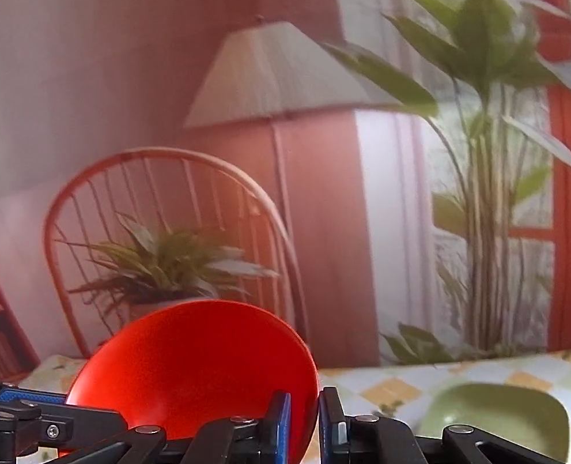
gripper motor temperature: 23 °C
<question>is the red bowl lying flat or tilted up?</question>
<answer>tilted up</answer>
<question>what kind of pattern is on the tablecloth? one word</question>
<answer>checkered</answer>
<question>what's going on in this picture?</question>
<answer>a robot gripper is at a red bowl tilted up over a checkered tabletop, with a green dish to the right and a backdrop showing a chair, a lamp and plants.</answer>
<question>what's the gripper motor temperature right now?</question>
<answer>the gripper motor is at 23 °c.</answer>
<question>Pick the nearer of point (302, 65) and the red bowl at (197, 368).</question>
<answer>The red bowl at (197, 368).</answer>
<question>Tell which is farther away: point (106, 331) or the green dish at (497, 420).</question>
<answer>Point (106, 331).</answer>
